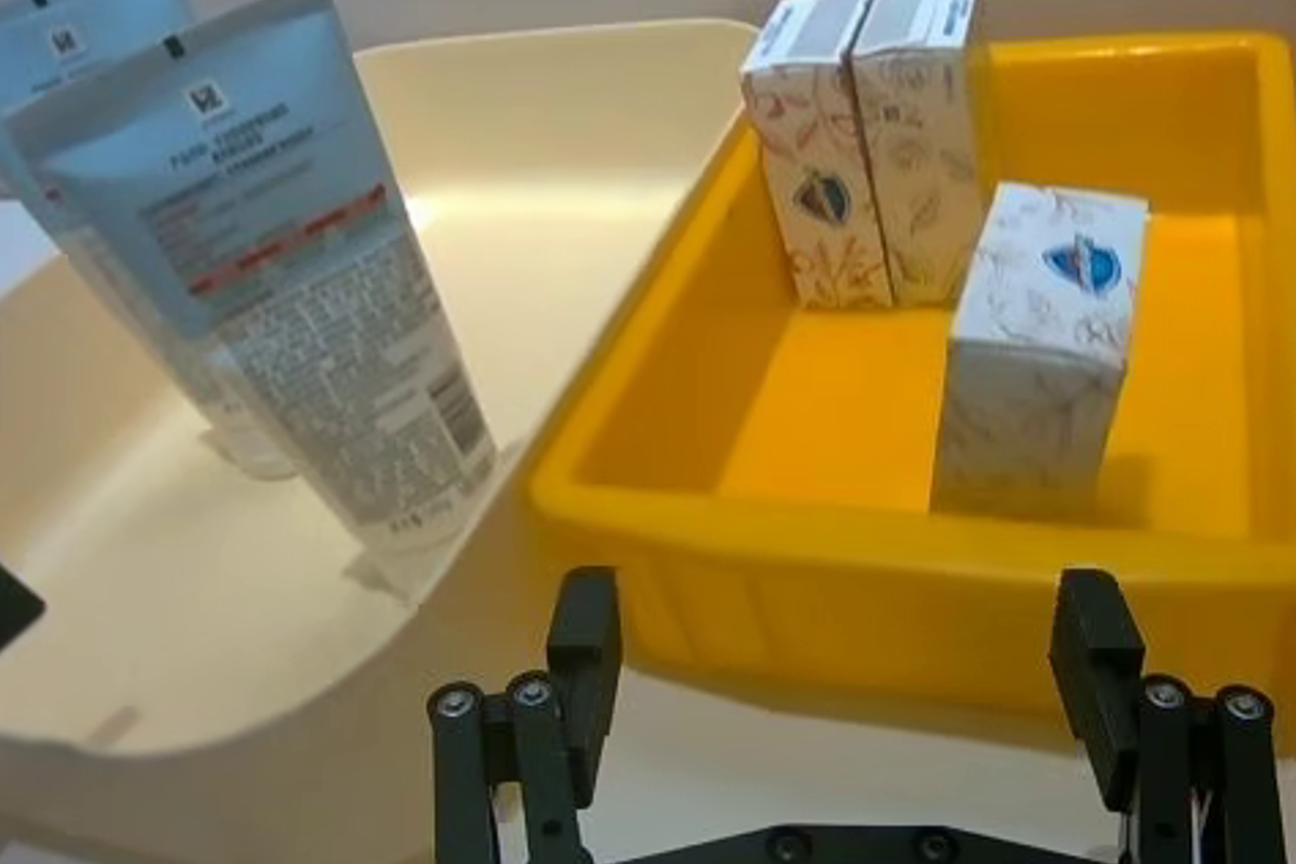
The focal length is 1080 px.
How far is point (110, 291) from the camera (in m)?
0.342
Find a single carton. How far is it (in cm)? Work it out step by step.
Location: (1040, 348)
Opposite edges: (953, 335), (1128, 365)
Size in the image = √((1128 - 953)² + (365 - 335)²) = 178 px
Physical size ≈ 3.4 cm
Distance = focal length × physical size / size in the image = 1080 × 3.4 / 178 = 20.6 cm
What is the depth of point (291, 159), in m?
0.260
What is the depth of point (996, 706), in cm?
26.5
